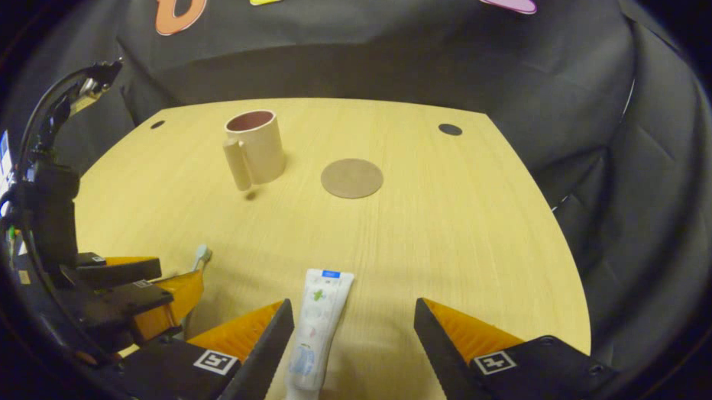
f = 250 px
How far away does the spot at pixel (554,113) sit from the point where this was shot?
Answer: Its depth is about 46.0 centimeters.
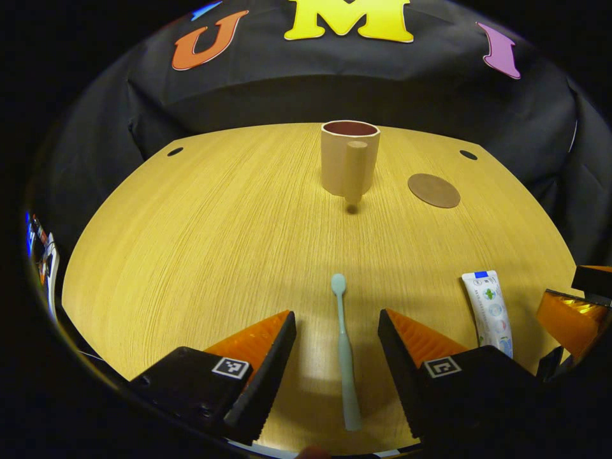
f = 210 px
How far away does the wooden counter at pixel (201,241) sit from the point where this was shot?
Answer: Its depth is about 22.4 centimeters.
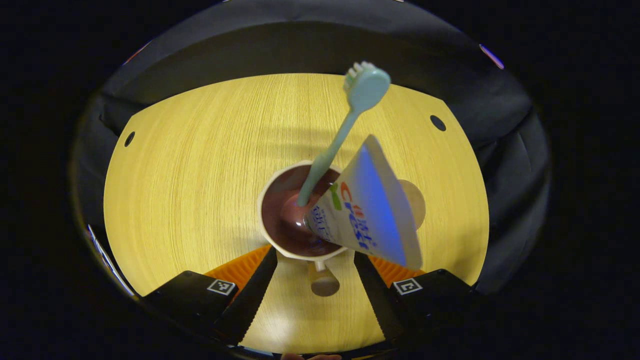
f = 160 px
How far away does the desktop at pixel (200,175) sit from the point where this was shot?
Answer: Its depth is about 23.1 centimeters.
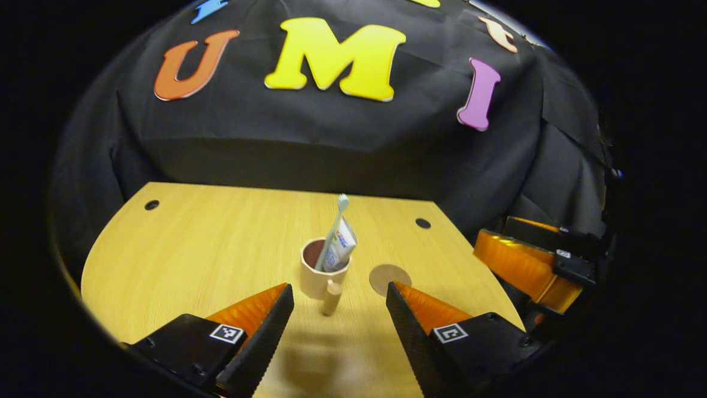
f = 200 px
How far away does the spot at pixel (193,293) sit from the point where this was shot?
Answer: Its depth is about 21.7 centimeters.
